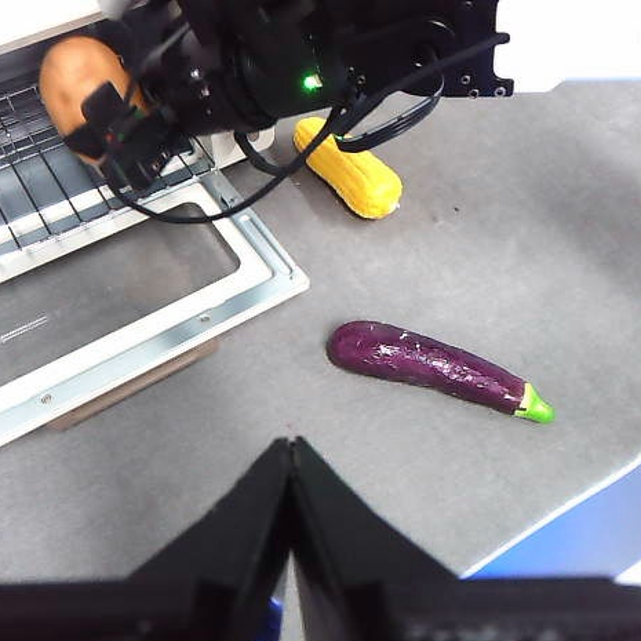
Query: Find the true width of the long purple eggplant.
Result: Around 1.3 inches.
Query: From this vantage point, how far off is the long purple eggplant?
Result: Around 18.2 inches.
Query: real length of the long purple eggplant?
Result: Around 6.1 inches.
